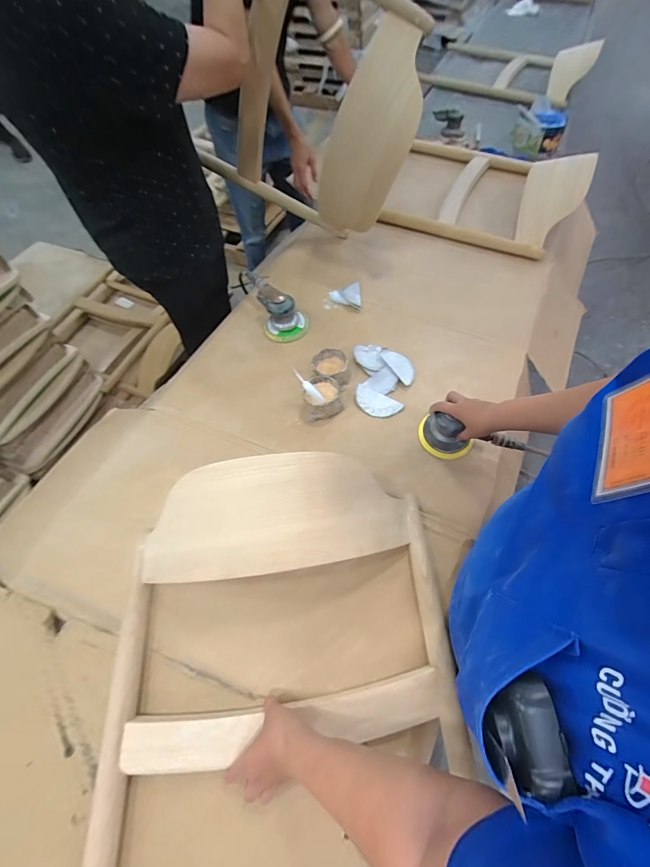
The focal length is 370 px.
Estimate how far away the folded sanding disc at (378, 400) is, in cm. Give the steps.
Edges: (356, 387), (398, 413)
Physical size ≈ 11.1 cm
Size in pixels = √((398 − 356)² + (413 − 387)²) = 49 px
Distance = focal length × physical size / size in pixels = 370 × 11.1 / 49 = 83.8 cm
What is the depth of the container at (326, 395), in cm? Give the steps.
Edges: (322, 377), (322, 420)
Physical size ≈ 9.5 cm
Size in pixels = 420 − 377 = 43 px
Distance = focal length × physical size / size in pixels = 370 × 9.5 / 43 = 81.7 cm
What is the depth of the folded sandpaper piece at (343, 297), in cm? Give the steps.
Edges: (328, 296), (361, 296)
Physical size ≈ 8.9 cm
Size in pixels = 361 − 328 = 33 px
Distance = focal length × physical size / size in pixels = 370 × 8.9 / 33 = 99.8 cm
